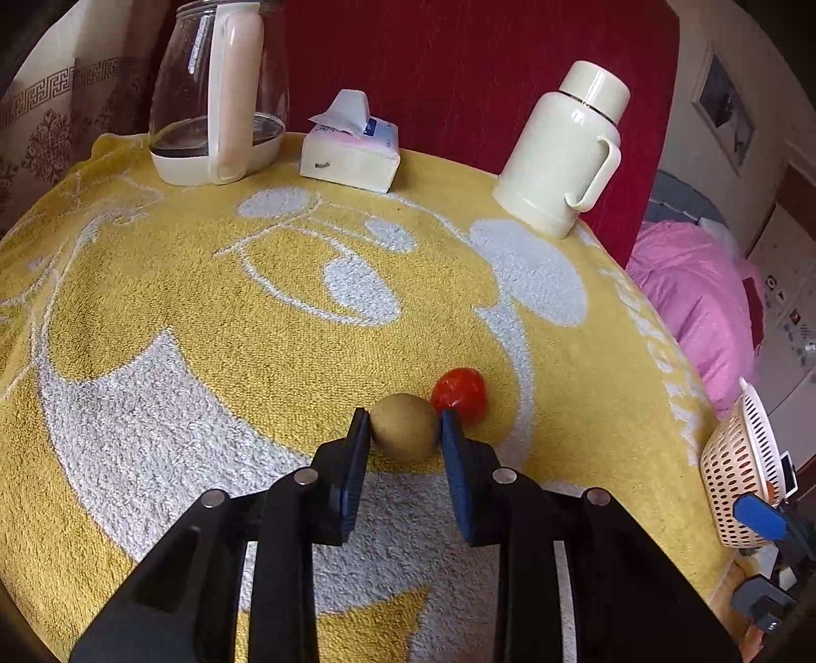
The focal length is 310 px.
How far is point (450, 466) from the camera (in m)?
0.095
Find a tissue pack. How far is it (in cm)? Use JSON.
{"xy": [352, 153], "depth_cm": 25.5}
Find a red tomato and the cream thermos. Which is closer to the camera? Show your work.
Red tomato: pixel (459, 394), depth ≈ 13.5 cm
Cream thermos: pixel (563, 147), depth ≈ 28.7 cm
Compare the depths: 13.5 < 28.7
Answer: red tomato
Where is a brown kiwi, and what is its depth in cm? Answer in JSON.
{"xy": [404, 427], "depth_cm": 11.5}
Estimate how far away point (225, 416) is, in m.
0.116
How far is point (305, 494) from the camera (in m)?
0.070
